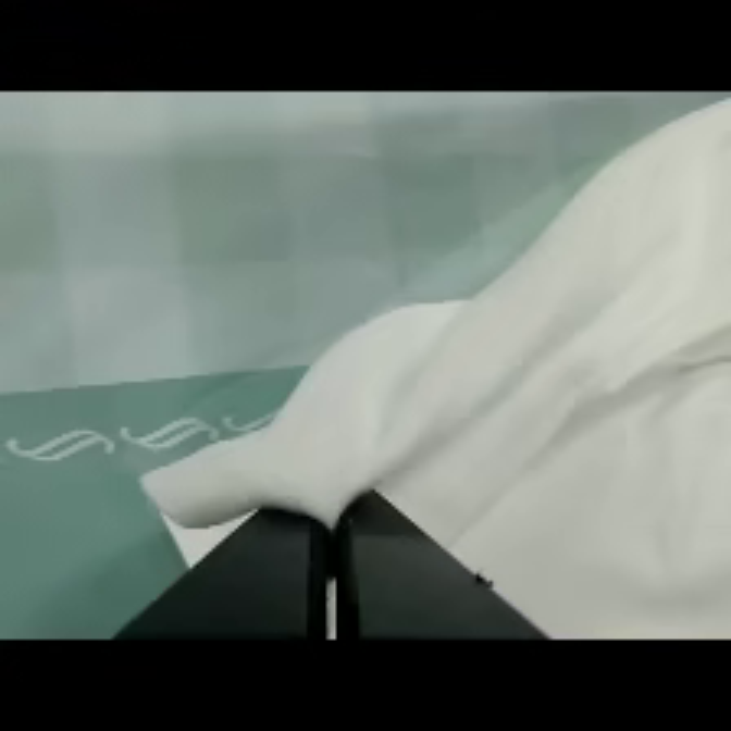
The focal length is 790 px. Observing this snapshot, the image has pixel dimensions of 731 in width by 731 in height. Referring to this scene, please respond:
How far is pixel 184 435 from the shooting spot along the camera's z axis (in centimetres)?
26.3

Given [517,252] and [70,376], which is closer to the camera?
[70,376]

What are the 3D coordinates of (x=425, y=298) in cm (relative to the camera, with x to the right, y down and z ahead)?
(3.3, -3.0, 29.8)

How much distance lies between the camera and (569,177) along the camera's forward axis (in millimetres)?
322

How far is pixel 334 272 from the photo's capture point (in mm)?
287

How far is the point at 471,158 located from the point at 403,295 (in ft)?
0.21

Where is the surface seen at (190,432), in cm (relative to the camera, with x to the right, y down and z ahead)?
(-5.0, 1.8, 26.4)

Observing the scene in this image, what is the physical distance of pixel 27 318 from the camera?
0.25 meters

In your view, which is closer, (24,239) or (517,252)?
(24,239)

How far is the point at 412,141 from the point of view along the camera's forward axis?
301 mm

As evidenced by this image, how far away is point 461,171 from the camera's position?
0.31 metres

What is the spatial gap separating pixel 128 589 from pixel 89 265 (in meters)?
0.11

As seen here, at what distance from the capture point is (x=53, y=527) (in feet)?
0.81

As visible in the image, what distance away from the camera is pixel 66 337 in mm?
254

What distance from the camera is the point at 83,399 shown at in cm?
25.4

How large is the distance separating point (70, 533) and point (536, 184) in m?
0.22

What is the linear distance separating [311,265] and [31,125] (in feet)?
0.34

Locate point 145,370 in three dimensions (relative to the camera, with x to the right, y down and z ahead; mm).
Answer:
(-65, -3, 261)

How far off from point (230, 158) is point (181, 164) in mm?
18
